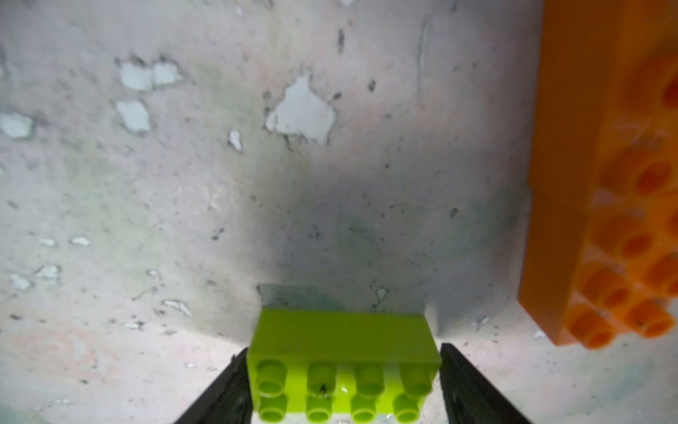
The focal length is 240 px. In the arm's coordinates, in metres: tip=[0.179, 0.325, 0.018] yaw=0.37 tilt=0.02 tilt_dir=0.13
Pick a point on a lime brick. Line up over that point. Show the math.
Lime brick: at (343, 370)
Spot straight below the gripper: (343, 355)
Offset right in the picture ≈ -0.001 m
Offset up in the picture ≈ 0.012 m, after correcting for the viewing angle (in raw pixels, the point is below the landing spot)
Picture right, in the arm's axes = (cos(yaw), sin(yaw)) = (cos(0.37), sin(0.37)) = (0.932, 0.362)
Picture up, in the arm's axes = (-sin(yaw), cos(yaw)) = (-0.362, 0.932)
Move = offset right × picture right + offset up × picture up = -0.001 × (0.932, 0.362) + 0.012 × (-0.362, 0.932) = (-0.005, 0.011) m
New position = tip + move = (0.179, 0.325) + (-0.005, 0.011) = (0.174, 0.336) m
Length of the move = √((-0.005)² + 0.011²) = 0.012 m
Lined up before moving (within 0.02 m)? 0.012 < 0.02, so yes
